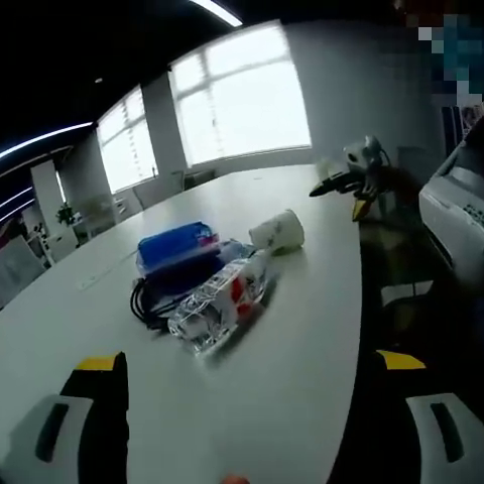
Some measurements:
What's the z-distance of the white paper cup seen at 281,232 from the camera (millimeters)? 364
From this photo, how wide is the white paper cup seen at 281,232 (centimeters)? 5.7
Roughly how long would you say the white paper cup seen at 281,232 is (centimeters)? 8.6
